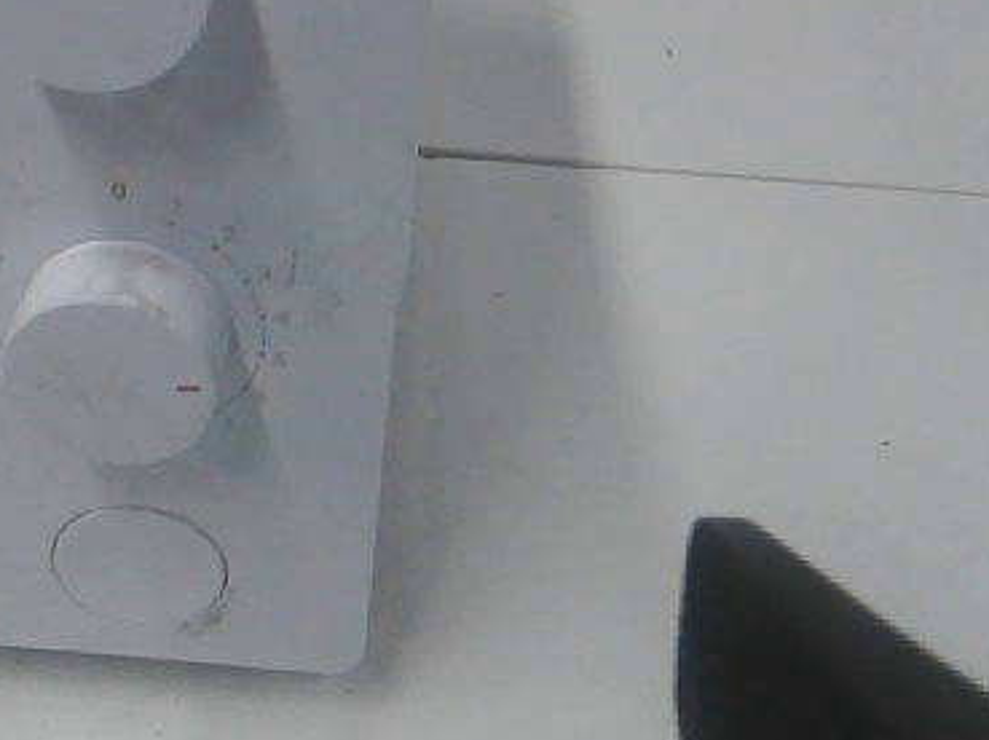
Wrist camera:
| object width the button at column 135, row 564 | 4 cm. |
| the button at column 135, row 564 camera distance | 27 cm. |
